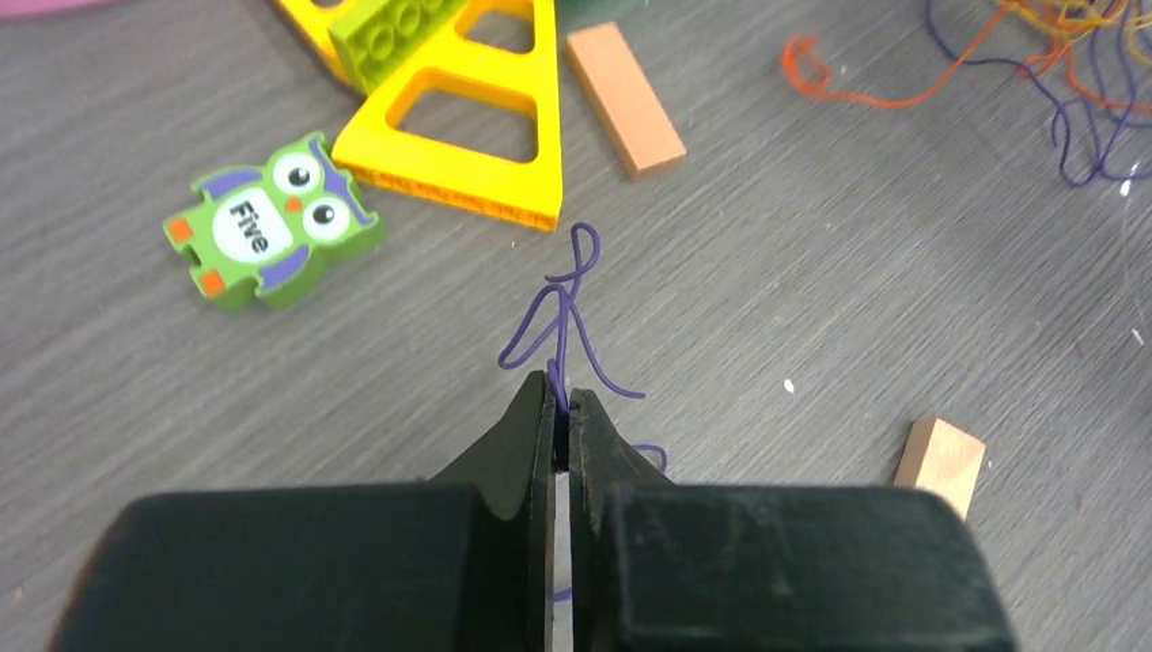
<question>If the green brick @ 382,30 were shoved to the left across the picture, would it head toward the edge or the middle?
[A] the edge [B] the middle</question>
<answer>A</answer>
<question>To drag the green brick @ 382,30 away from the centre of the photo, which way should it be pulled, left or right?
[A] right [B] left</question>
<answer>B</answer>
